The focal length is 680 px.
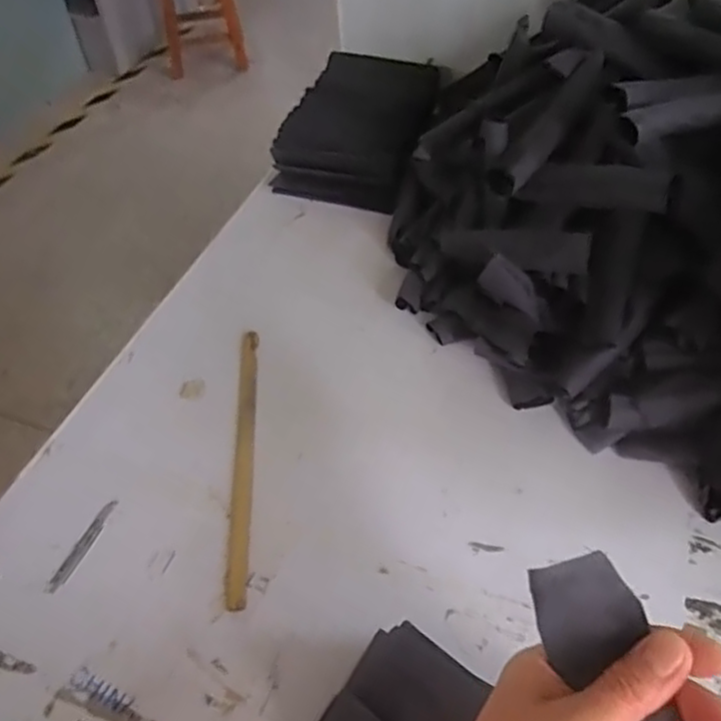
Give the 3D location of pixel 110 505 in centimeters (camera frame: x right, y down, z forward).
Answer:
(-20.1, 11.6, 54.9)

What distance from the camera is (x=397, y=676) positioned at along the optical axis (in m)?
0.41

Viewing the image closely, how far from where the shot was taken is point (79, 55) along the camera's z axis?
2498 mm

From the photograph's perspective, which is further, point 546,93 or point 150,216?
point 150,216

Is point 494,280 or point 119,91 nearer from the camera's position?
point 494,280

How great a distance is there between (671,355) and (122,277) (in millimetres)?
1845

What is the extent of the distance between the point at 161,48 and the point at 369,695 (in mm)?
2742

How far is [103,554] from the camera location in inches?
20.67

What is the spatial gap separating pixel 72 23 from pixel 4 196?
2.601 ft

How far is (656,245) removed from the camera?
1.822ft

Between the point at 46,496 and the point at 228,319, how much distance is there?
9.10 inches

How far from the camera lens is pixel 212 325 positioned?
0.67 metres

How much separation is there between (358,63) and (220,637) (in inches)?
29.28

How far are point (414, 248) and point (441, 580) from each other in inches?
13.47

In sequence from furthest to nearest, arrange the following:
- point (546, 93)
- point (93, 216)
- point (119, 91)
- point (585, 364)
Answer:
point (119, 91), point (93, 216), point (546, 93), point (585, 364)

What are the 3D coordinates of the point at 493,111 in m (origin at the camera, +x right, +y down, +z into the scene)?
(0.130, -0.243, 0.669)

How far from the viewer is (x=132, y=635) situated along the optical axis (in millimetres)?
481

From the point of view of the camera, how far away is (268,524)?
1.739 ft

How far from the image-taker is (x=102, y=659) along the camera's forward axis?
471 millimetres

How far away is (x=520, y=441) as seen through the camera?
0.57m

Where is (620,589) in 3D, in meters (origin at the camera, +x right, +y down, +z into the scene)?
(0.113, 0.100, 0.298)

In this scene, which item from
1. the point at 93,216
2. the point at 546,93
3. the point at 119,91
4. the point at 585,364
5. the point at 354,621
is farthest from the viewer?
the point at 119,91
